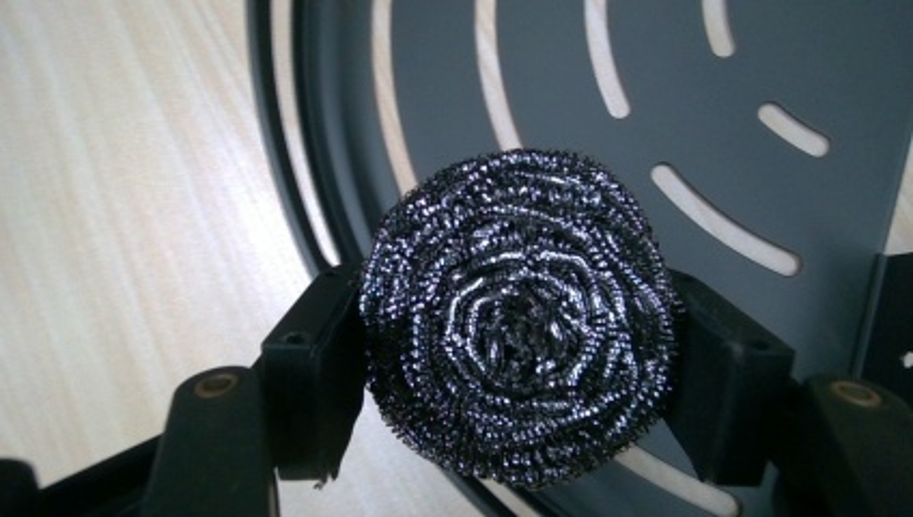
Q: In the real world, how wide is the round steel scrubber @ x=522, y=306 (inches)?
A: ~1.9 in
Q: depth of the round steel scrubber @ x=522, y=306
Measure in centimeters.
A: ~6.5 cm
